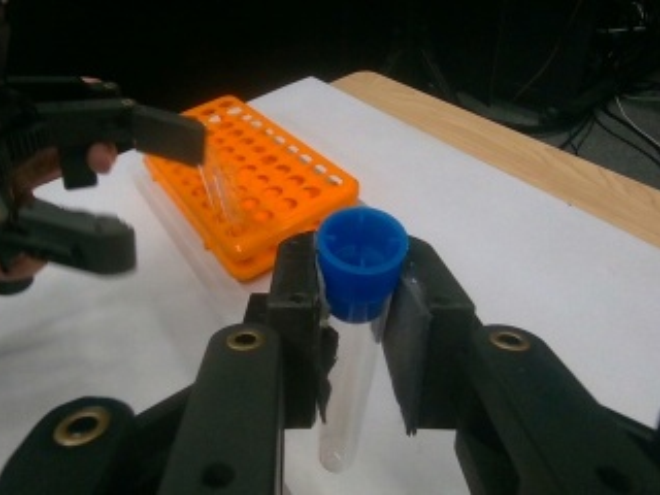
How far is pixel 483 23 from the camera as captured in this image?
142.3 centimetres

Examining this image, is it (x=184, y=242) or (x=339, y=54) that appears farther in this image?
(x=339, y=54)

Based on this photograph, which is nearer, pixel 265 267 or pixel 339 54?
pixel 265 267

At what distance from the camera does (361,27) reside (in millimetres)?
1439

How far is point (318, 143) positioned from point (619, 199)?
29.8 centimetres

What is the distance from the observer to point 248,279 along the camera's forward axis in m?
0.35

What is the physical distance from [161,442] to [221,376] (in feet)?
0.04

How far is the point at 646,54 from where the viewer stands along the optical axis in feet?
5.50

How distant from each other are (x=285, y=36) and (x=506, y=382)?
1.33 m

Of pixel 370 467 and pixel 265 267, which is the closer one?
pixel 370 467

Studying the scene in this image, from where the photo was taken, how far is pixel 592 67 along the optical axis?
1.54 meters

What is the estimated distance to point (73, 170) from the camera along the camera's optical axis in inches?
9.17

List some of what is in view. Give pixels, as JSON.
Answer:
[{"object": "blue cap", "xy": [361, 258]}]

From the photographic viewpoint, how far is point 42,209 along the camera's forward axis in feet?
0.54

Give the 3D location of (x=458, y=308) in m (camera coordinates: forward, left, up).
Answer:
(0.070, -0.020, -0.009)

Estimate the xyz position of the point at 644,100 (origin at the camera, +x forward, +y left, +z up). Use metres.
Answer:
(1.711, -1.161, 0.546)

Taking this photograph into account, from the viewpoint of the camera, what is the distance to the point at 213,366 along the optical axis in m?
0.06

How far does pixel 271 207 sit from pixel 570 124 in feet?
5.16
